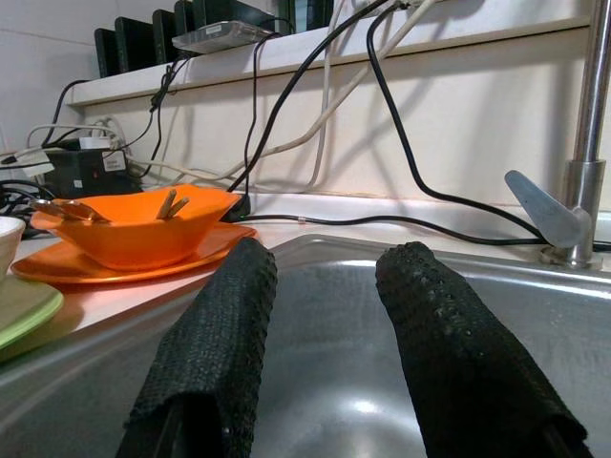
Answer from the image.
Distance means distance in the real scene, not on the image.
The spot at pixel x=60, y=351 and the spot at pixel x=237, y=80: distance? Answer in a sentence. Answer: Going straight from the spot at pixel x=60, y=351 to the spot at pixel x=237, y=80 covers 45.1 cm.
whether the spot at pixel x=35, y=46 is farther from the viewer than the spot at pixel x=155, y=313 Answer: yes
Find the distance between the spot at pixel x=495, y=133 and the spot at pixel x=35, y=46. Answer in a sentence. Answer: The distance of the spot at pixel x=495, y=133 from the spot at pixel x=35, y=46 is about 87.6 cm.
